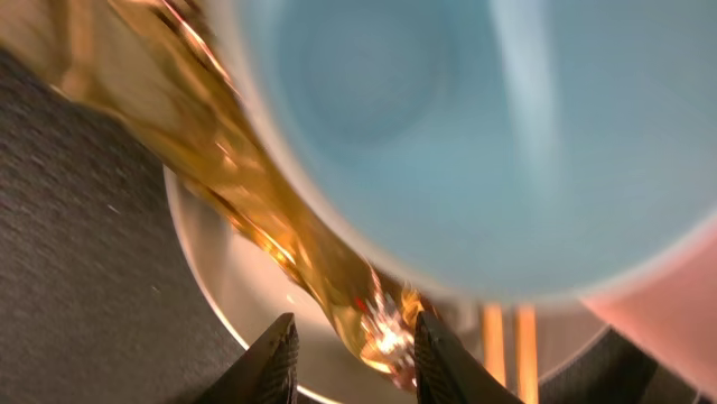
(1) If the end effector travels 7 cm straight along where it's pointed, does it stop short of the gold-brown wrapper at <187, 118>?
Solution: No.
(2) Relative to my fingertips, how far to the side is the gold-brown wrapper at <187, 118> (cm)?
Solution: 5.0 left
